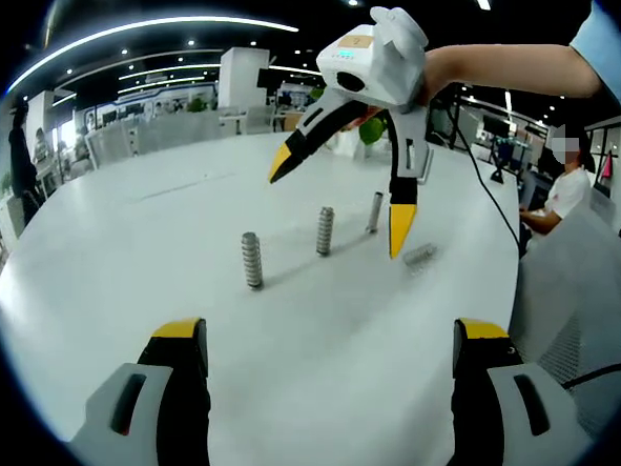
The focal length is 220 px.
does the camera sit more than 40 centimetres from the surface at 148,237 no
